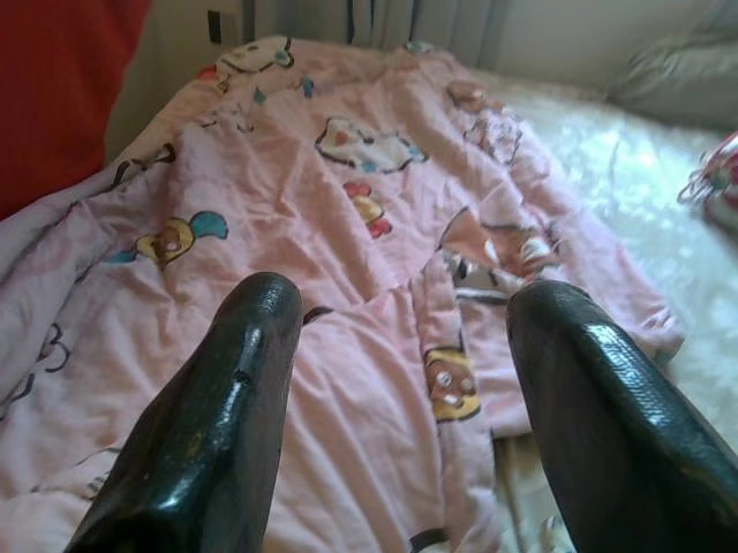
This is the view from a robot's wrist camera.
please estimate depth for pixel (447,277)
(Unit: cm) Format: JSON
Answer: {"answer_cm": 49.0}
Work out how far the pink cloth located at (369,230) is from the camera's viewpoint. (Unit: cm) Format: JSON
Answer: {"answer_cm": 63.4}
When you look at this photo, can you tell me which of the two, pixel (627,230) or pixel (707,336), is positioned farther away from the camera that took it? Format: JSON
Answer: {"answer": "pixel (627,230)"}
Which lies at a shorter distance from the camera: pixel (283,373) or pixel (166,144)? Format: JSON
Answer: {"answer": "pixel (283,373)"}
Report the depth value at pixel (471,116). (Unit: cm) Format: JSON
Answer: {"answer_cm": 92.6}
